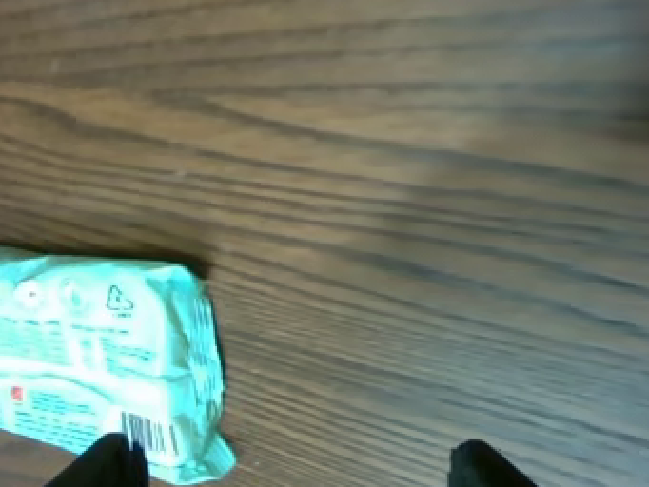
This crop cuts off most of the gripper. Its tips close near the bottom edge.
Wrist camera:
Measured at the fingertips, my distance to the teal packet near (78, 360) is 6 inches.
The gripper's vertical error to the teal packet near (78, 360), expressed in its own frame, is 2 inches down.
